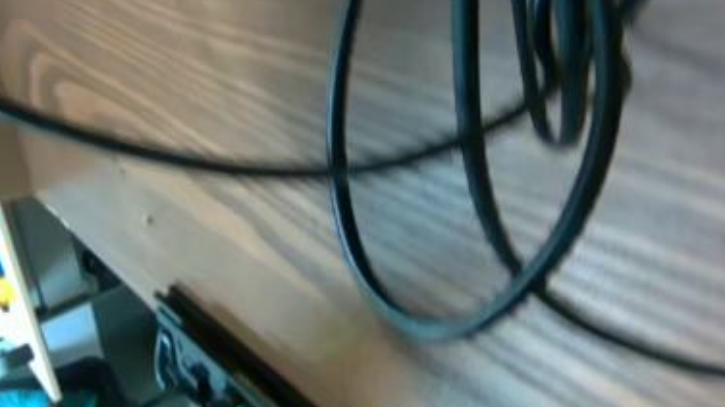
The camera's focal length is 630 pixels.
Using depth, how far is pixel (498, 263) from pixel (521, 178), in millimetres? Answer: ~36 mm
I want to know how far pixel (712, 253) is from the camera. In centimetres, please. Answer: ~17.5 cm
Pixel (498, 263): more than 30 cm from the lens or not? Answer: no
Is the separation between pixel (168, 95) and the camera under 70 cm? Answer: yes
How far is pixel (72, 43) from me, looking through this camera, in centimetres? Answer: ~48.0 cm
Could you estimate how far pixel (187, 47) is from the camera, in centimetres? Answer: ~34.3 cm
